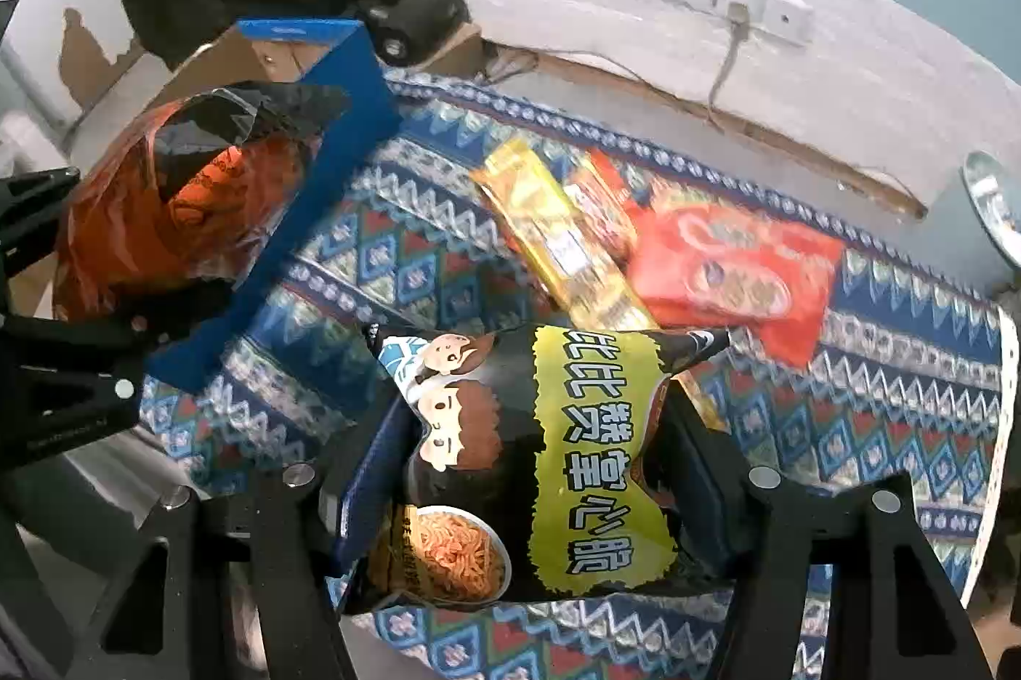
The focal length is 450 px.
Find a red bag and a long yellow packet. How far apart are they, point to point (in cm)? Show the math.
Red bag: at (739, 269), depth ≈ 26.2 cm
Long yellow packet: at (557, 235), depth ≈ 25.7 cm
Difference across the image ≈ 11.7 cm
Depth difference = 26.2 - 25.7 = 0.5 cm
Distance = sqrt(difference across the image^2 + depth difference^2) = sqrt(11.7^2 + 0.5^2) = 11.7 cm
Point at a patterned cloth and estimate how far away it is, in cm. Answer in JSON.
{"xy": [418, 258], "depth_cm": 31.5}
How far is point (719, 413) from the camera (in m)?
0.263
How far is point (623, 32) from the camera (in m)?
0.792
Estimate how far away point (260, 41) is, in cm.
36.7
